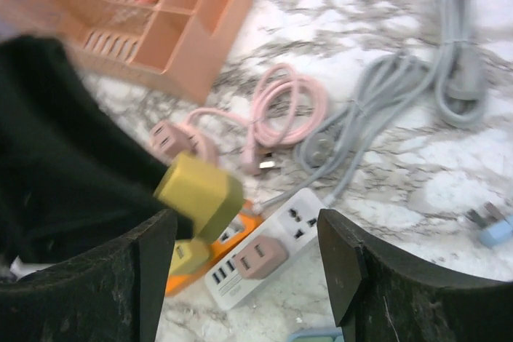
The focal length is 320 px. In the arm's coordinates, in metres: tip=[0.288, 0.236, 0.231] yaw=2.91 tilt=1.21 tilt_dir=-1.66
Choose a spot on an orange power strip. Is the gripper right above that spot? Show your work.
Orange power strip: pixel (247, 225)
Where the gripper would land: (326, 249)
Offset right in the image ≈ -0.081 m
Offset up in the image ≈ 0.028 m
Image right, in the arm's axes = (cos(yaw), sin(yaw)) = (cos(2.91), sin(2.91)) = (-0.973, 0.230)
Image up, in the arm's axes = (-sin(yaw), cos(yaw)) = (-0.230, -0.973)
Move = offset right × image right + offset up × image up = -0.081 × (-0.973, 0.230) + 0.028 × (-0.230, -0.973) = (0.072, -0.046) m
Goal = tip + move = (0.288, 0.236) + (0.072, -0.046) = (0.360, 0.190) m
Distance to move = √(0.072² + (-0.046)²) = 0.085 m
Lined up (within 0.02 m)? 0.085 ≥ 0.02, so no
